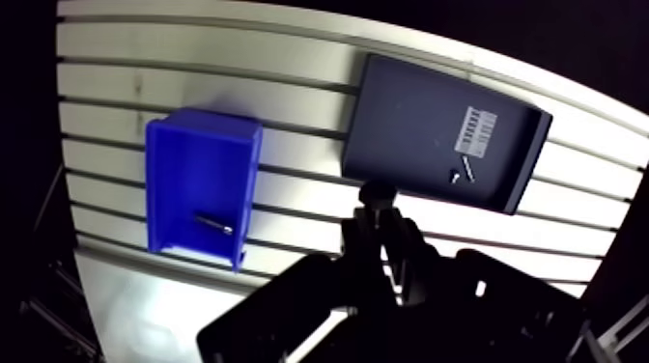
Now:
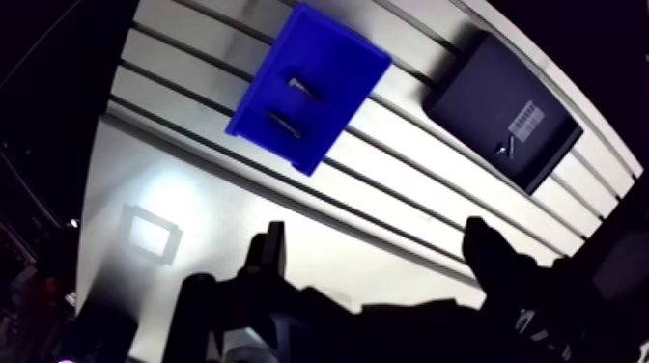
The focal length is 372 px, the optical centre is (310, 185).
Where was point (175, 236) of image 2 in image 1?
[171, 336]
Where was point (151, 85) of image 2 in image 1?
[100, 216]
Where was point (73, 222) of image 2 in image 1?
hidden
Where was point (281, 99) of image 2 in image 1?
[202, 201]
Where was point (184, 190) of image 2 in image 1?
[161, 298]
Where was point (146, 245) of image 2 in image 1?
[155, 345]
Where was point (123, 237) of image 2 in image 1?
[133, 343]
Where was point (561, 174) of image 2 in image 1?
[550, 171]
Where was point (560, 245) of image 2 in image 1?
[583, 248]
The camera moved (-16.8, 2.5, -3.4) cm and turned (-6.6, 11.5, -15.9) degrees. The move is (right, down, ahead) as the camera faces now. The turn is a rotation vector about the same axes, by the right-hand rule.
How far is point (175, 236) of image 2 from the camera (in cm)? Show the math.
Same point in image 1: (171, 336)
Lens distortion: too large to triangulate
Depth ~ 51.5 cm
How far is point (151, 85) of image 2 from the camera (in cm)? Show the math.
Same point in image 1: (100, 216)
Lens distortion: too large to triangulate
Depth ~ 41.2 cm
